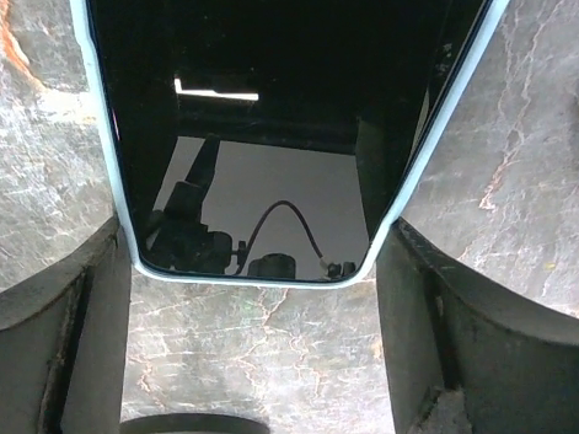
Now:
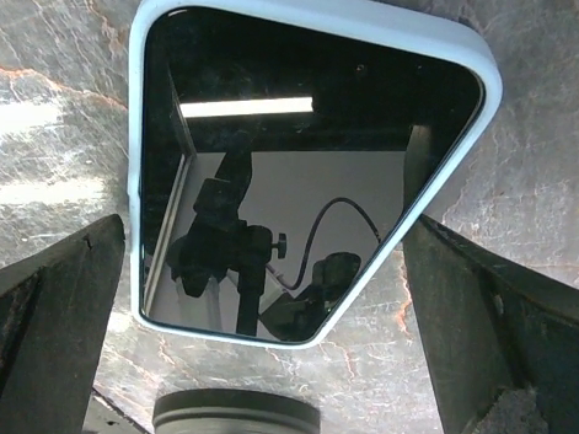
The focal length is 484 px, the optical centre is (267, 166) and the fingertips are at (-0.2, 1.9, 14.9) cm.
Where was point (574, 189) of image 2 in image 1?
[546, 251]
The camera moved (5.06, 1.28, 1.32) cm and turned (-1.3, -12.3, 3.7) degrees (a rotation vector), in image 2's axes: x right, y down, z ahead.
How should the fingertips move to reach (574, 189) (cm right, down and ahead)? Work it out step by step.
Same point in image 1: (546, 251)
Lens distortion: small
Without the rotation = (546, 251) rotated by (1.3, 12.3, -3.7) degrees = (711, 228)
Parallax in x = 711 − 574 = 137 px
Pixels from centre = 711 − 267 = 444 px
Depth = (focal length × move right − pixels from centre × move ahead) ÷ parallax = (484 × 5.06 − 444 × 1.32) ÷ 137 = (2449.04 − 586.08) ÷ 137 = 1862.96 ÷ 137 = 13.6 cm
Right of the camera = (x − centre x) × depth ÷ focal length = (574 − 267) × 13.6 ÷ 484 = 8.6 cm
Down from the camera = (y − centre y) × depth ÷ focal length = (189 − 166) × 13.6 ÷ 484 = 0.6 cm
From the fingertips = (right, down, depth) − fingertips = (8.6, 0.6, 13.6) − (-0.2, 1.9, 14.9) = (8.8, -1.3, -1.3) cm
Would closing now pinch that exact spot? no
